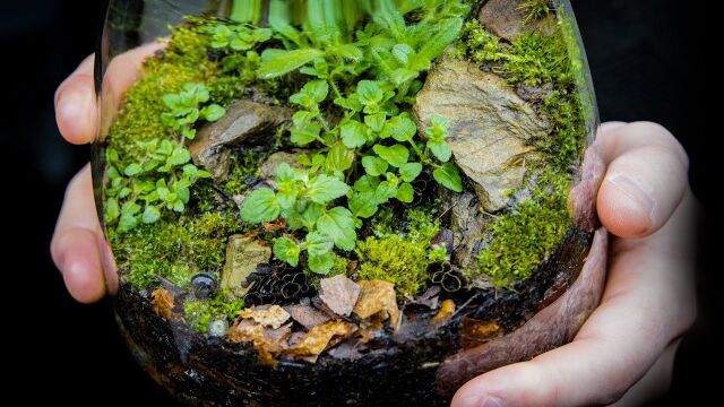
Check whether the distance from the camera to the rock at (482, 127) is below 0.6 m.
Yes
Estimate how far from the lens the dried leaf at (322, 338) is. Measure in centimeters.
The camera is 23.0 cm from the dried leaf at (322, 338).
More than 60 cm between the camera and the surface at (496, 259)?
No
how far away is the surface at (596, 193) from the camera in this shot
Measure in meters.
0.262 m.
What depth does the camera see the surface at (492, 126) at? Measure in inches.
The surface at (492, 126) sits about 9.8 in away.
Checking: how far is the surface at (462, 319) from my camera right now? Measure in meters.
It's roughly 0.233 m from the lens.
